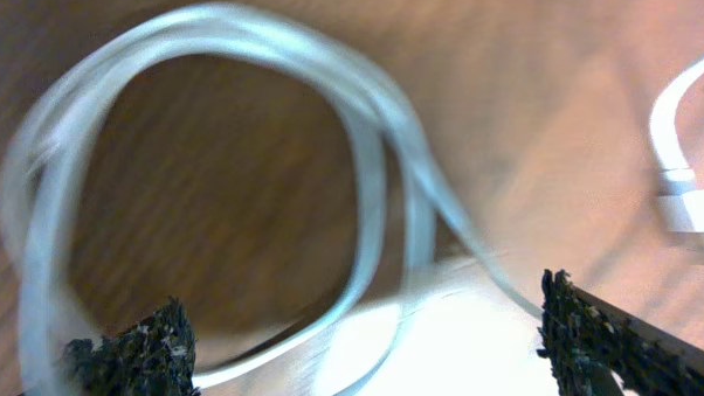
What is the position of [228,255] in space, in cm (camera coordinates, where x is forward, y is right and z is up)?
(11.3, -3.7, -1.7)

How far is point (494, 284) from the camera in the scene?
0.426 ft

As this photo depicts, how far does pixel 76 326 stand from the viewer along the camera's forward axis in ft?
0.349

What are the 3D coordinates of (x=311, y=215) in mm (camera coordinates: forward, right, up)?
(118, -12, -5)

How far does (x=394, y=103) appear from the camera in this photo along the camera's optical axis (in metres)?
0.121

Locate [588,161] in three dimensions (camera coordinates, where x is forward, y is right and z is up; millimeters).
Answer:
(135, 86, 13)

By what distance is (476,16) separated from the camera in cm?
12.6

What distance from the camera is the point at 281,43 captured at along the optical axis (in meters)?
0.114

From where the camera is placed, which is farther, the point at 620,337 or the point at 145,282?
the point at 145,282

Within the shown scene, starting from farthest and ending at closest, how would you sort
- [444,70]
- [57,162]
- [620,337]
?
1. [444,70]
2. [57,162]
3. [620,337]

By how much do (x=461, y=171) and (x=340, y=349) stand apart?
7.0 cm

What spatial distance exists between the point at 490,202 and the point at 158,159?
0.347ft

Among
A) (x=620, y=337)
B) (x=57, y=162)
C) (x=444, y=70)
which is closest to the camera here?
(x=620, y=337)

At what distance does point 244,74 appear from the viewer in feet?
0.370

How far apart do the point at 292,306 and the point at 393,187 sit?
0.160ft

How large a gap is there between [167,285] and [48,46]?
74 mm

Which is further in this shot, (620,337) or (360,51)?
(360,51)

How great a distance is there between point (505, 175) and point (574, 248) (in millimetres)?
38

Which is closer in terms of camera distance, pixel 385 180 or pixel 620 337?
pixel 620 337

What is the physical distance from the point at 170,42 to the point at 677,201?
18.7cm

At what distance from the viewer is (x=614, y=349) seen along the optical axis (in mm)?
67

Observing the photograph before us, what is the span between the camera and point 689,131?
5.65 inches

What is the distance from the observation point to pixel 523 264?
0.432ft
